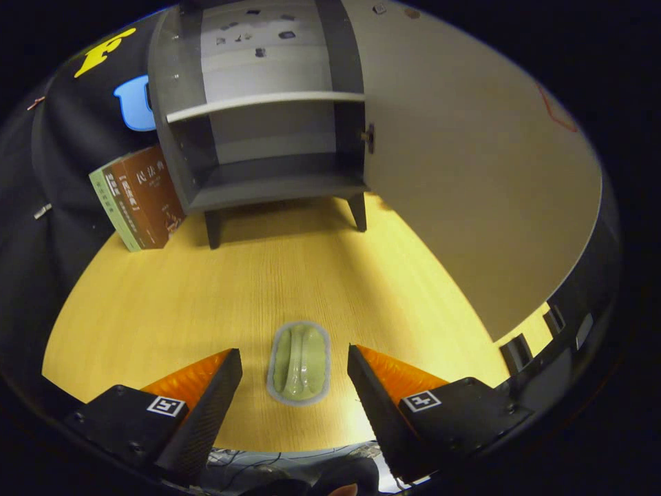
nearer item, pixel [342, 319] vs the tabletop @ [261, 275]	Pixel [342, 319].
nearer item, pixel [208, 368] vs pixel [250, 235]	Pixel [208, 368].
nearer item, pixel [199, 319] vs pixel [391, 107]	Pixel [391, 107].
